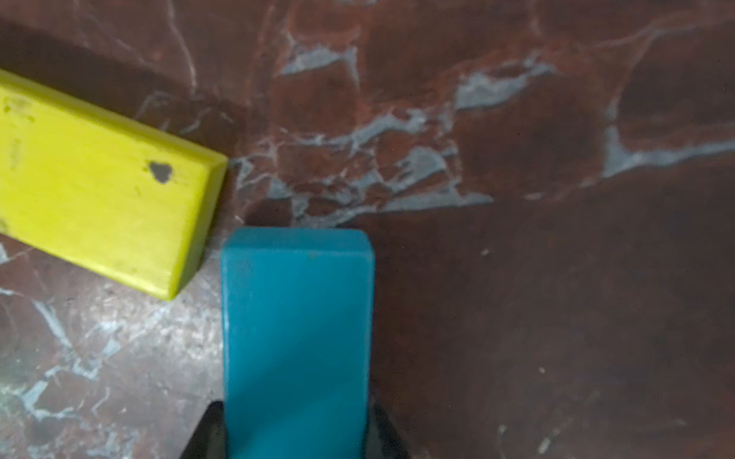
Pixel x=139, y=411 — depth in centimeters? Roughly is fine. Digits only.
10

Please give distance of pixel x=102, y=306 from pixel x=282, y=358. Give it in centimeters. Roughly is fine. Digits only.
5

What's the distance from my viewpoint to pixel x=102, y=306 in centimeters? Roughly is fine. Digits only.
9

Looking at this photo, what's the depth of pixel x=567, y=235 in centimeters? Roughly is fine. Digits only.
9

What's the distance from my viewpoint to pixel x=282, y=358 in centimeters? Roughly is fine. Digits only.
8

